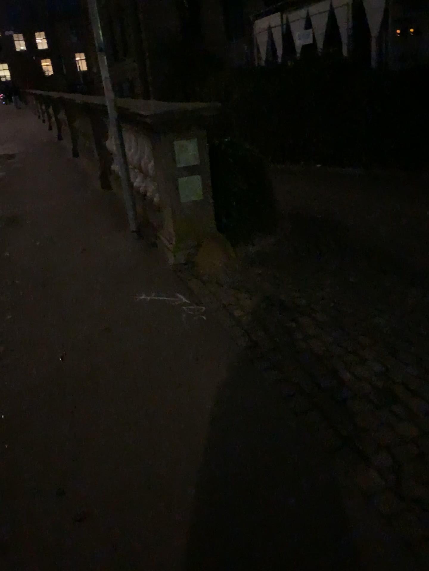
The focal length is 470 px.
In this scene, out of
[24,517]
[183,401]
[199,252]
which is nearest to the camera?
[24,517]

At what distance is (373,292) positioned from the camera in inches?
122

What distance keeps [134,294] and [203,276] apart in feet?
1.63

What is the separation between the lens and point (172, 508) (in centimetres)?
156

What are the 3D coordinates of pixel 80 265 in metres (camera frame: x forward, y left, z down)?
(3.67, 1.03, -0.11)

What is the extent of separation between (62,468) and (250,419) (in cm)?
74

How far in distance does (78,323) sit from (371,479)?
185cm

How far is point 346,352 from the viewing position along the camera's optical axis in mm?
2346

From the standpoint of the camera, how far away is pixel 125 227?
4398 millimetres

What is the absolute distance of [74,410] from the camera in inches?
82.0

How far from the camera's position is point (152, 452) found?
5.93ft

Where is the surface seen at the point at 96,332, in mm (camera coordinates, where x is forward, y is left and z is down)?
(2693, 667, 302)

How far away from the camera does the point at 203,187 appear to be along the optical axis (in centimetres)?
339

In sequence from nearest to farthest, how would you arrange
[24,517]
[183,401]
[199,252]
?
1. [24,517]
2. [183,401]
3. [199,252]

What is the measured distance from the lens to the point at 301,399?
2.02 metres

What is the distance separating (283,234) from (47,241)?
2203 mm

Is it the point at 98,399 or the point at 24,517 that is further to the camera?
the point at 98,399

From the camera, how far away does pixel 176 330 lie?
8.64ft

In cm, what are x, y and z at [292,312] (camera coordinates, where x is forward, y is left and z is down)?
(278, -46, 19)

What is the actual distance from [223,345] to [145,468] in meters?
0.85

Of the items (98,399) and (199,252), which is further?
(199,252)

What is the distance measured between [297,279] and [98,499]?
208 cm

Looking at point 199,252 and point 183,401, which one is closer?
point 183,401
